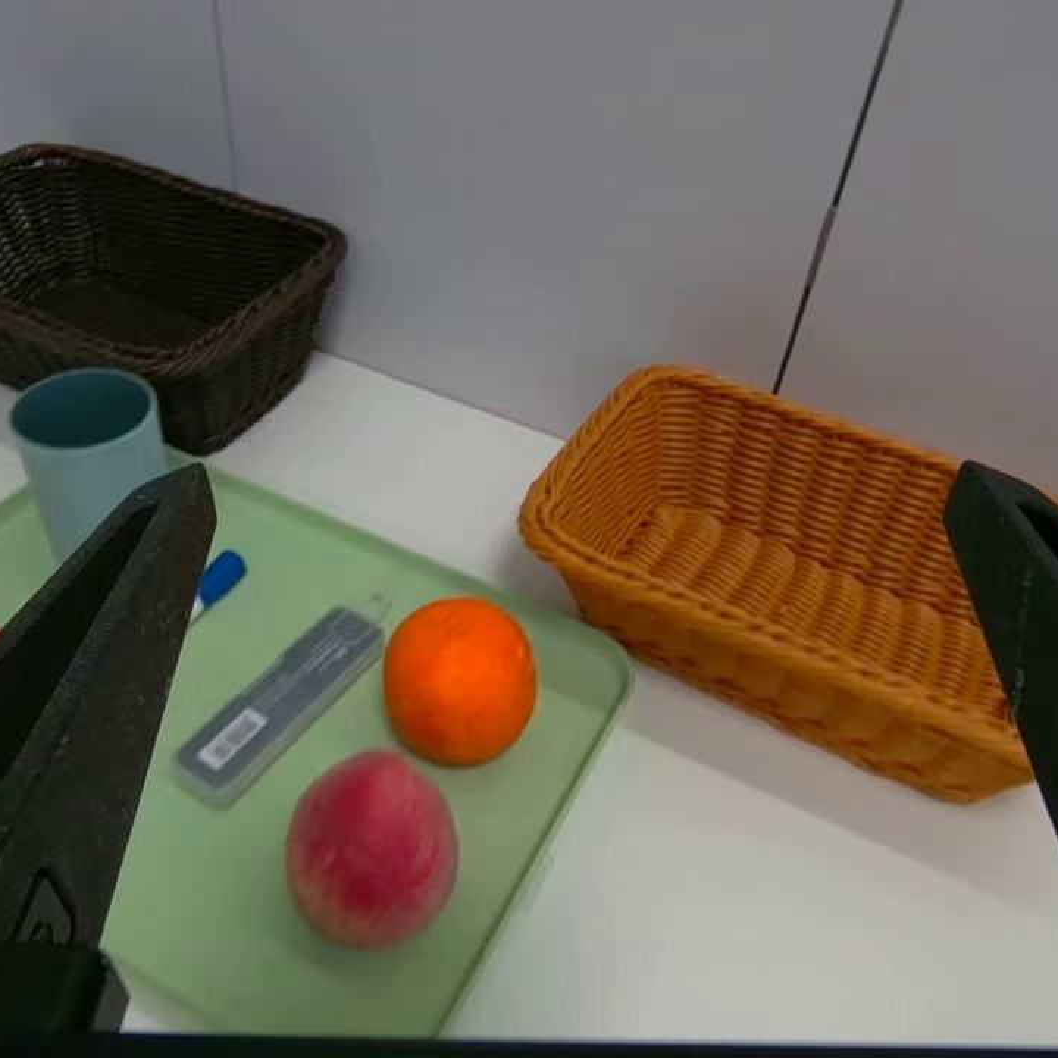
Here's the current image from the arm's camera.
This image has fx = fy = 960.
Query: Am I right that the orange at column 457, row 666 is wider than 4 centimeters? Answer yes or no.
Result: yes
